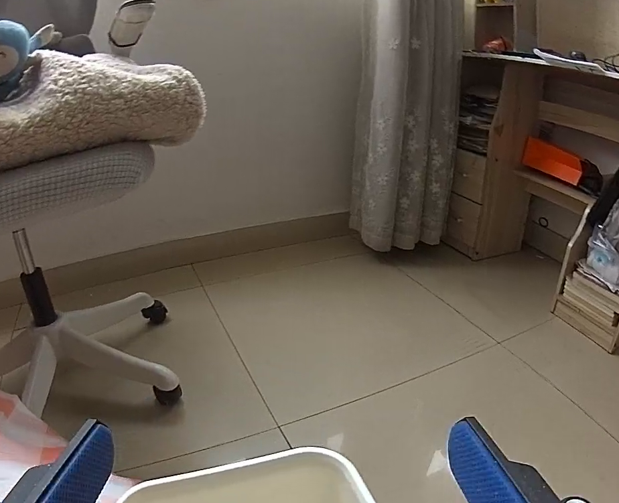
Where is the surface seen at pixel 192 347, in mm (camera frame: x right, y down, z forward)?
(-272, 221, 917)

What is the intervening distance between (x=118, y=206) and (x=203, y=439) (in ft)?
2.607

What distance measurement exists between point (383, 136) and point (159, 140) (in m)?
0.771

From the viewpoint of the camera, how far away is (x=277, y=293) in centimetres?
115.2

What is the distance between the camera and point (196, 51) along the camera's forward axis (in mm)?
1105

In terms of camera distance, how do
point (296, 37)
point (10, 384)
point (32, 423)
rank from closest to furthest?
point (32, 423), point (10, 384), point (296, 37)

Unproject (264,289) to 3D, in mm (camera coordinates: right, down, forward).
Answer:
(-127, 106, 1170)

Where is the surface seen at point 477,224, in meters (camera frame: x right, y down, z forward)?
(0.570, -0.106, 1.330)

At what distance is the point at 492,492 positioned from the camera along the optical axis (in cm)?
7.8

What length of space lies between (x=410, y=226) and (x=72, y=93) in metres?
1.070

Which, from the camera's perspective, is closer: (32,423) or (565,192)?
(32,423)

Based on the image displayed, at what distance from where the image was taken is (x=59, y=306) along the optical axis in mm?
1081

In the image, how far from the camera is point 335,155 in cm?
143.1

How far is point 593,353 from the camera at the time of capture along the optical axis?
892mm

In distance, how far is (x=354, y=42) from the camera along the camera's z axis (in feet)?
4.284

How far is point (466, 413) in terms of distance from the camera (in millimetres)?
736

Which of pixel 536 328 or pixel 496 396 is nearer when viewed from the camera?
pixel 496 396

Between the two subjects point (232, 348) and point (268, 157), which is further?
point (268, 157)

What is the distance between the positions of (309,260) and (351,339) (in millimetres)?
434

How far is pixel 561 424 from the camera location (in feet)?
2.247

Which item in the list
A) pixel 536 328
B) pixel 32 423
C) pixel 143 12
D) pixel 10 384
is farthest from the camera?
pixel 536 328

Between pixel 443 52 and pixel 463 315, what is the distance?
790 millimetres

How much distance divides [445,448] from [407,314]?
17.56 inches
